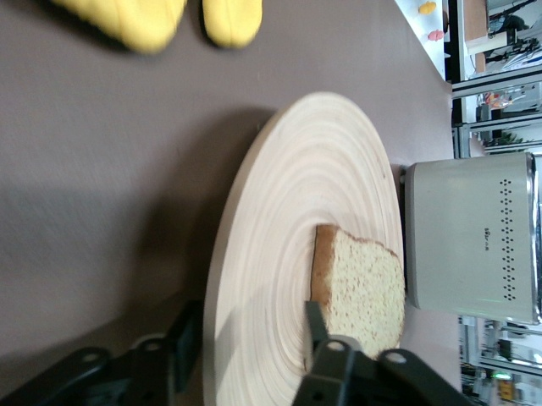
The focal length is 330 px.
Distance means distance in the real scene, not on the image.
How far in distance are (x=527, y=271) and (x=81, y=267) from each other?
1.640 ft

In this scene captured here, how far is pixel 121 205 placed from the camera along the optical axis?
0.483 ft

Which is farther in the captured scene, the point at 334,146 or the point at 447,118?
the point at 447,118

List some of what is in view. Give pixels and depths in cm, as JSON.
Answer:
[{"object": "bread", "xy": [364, 288], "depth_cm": 28.4}]

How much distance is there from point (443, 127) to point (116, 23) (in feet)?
3.22

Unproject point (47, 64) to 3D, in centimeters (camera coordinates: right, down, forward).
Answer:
(-8.7, -5.5, 12.5)

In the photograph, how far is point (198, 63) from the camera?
188mm

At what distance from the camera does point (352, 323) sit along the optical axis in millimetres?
263

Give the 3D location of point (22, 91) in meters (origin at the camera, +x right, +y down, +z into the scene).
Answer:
(-0.091, -0.042, 0.118)

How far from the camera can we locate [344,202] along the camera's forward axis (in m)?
0.29

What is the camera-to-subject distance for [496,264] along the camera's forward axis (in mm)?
440

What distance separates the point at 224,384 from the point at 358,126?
0.22m

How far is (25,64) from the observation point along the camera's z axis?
0.391ft

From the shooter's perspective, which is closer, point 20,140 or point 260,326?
point 20,140

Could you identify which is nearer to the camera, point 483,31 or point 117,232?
point 117,232

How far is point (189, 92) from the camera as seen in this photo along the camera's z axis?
0.18 m

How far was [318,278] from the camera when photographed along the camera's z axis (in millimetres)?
244

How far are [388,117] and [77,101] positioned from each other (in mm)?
447
